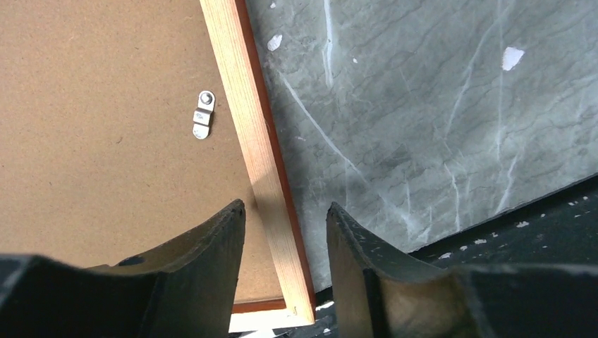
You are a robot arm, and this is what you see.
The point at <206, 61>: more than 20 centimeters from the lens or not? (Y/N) N
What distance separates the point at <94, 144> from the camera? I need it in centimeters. 15.5 centimeters
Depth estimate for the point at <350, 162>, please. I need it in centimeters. 15.7 centimeters
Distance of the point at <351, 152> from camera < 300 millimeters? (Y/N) Y
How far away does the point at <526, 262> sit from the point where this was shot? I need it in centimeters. 16.8 centimeters
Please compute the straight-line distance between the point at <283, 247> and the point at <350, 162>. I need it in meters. 0.056 meters
